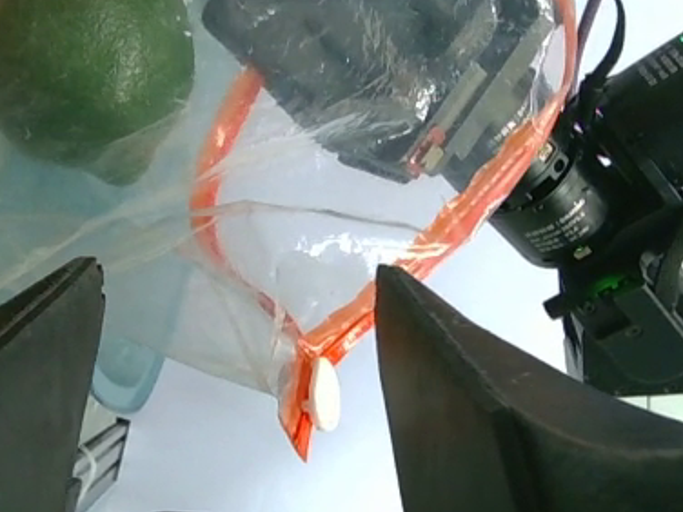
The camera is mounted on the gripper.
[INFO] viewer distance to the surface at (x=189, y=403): 85.0 cm.
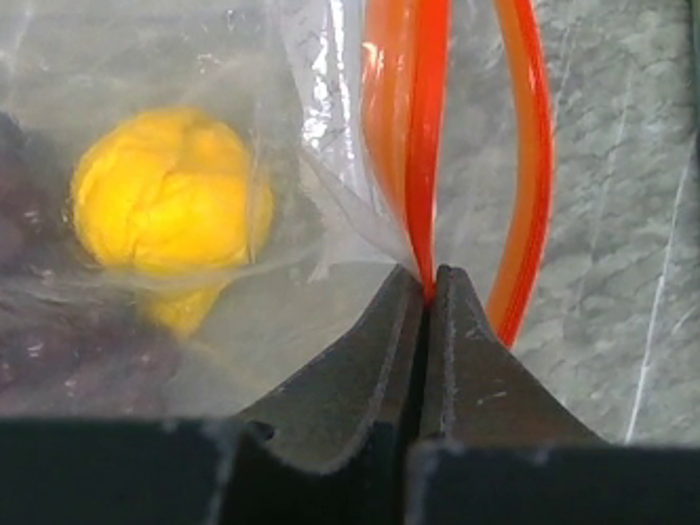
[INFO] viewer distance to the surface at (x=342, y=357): 10.1 cm.
